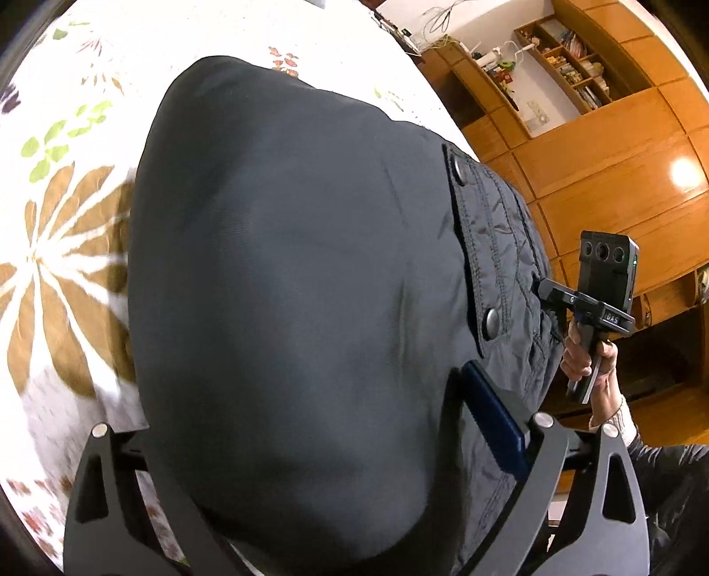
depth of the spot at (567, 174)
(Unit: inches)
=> Approx. 43.3in.
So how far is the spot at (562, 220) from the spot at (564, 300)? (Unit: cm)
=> Approx. 147.1cm.
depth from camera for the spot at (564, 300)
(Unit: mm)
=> Approx. 184mm.
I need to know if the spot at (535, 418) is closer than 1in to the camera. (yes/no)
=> No.
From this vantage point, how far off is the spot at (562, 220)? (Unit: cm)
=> Approx. 118.6cm.
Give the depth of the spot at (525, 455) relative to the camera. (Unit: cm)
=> Approx. 6.1cm.
